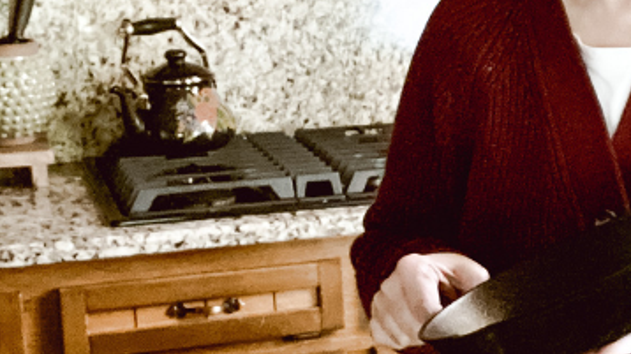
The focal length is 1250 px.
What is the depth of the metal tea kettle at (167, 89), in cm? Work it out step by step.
Edges: (174, 18), (174, 154)
Physical size ≈ 26.5 cm
Size in pixels = 154 - 18 = 136 px
Distance = focal length × physical size / size in pixels = 1250 × 26.5 / 136 = 243.6 cm
